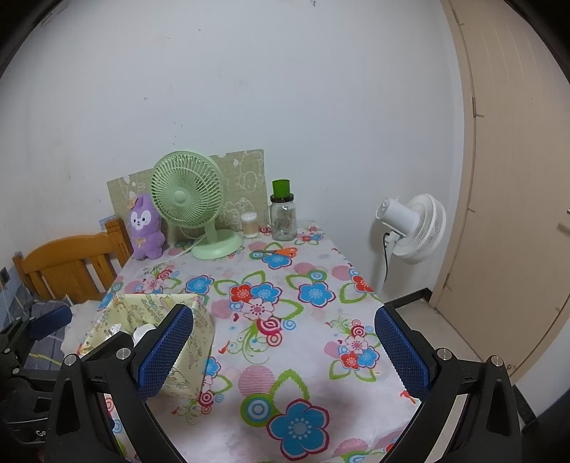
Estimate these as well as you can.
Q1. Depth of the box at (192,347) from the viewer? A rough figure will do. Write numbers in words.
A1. two hundred seventy millimetres

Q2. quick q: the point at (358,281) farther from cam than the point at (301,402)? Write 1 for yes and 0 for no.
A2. 1

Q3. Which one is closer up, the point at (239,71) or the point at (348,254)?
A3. the point at (239,71)

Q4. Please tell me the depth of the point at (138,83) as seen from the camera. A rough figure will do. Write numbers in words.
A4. four hundred sixty-four millimetres

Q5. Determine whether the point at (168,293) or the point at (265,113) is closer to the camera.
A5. the point at (168,293)

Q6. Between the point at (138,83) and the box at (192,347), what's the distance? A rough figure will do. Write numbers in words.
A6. seven hundred ninety-nine millimetres

